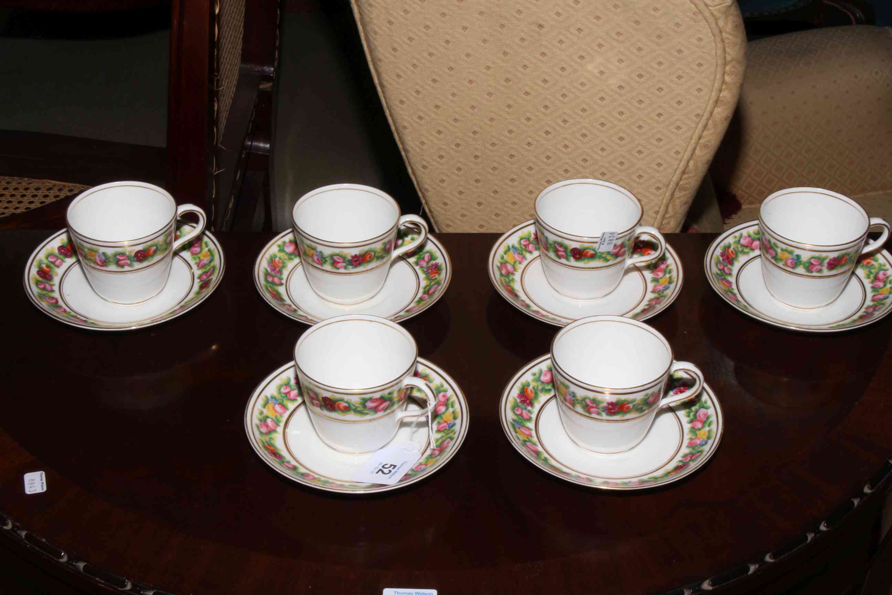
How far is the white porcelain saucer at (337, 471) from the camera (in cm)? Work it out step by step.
Edge pixels: (245, 431), (469, 424)
Real size ≈ 16.4 cm
Apparent size = √((469 - 245)² + (431 - 424)²) = 224 px
Focal length ≈ 900 px
Depth = focal length · real size / apparent size = 900 · 16.4 / 224 = 65.9 cm
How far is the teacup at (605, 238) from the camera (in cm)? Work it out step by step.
Edge pixels: (537, 241), (665, 241)
Real size ≈ 11.4 cm
Apparent size = 665 - 537 = 128 px
Depth = focal length · real size / apparent size = 900 · 11.4 / 128 = 80.2 cm
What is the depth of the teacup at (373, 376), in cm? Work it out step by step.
Edge pixels: (302, 394), (434, 394)
Real size ≈ 9.7 cm
Apparent size = 434 - 302 = 132 px
Depth = focal length · real size / apparent size = 900 · 9.7 / 132 = 66.1 cm
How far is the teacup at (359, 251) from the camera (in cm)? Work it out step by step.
Edge pixels: (293, 233), (428, 233)
Real size ≈ 11.9 cm
Apparent size = 428 - 293 = 135 px
Depth = focal length · real size / apparent size = 900 · 11.9 / 135 = 79.3 cm
